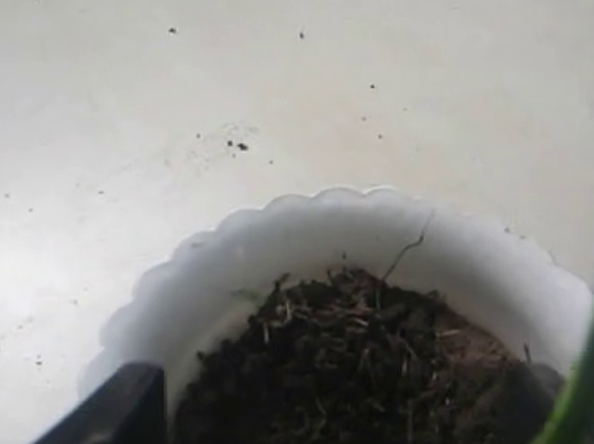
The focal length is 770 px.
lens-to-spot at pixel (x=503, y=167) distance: 0.32 meters
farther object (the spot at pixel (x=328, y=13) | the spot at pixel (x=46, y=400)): the spot at pixel (x=328, y=13)
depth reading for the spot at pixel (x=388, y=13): 0.40 meters
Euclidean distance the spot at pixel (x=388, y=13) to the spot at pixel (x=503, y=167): 0.12 meters
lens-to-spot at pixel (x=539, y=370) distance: 0.11 meters
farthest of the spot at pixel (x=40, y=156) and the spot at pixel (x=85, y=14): the spot at pixel (x=85, y=14)
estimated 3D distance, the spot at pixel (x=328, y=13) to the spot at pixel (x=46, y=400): 0.24 meters
